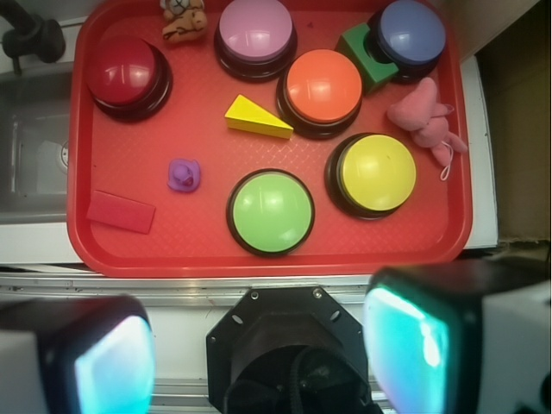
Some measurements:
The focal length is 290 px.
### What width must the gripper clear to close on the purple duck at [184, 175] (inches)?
about 1.2 in

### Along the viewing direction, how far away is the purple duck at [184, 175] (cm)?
about 26.4 cm

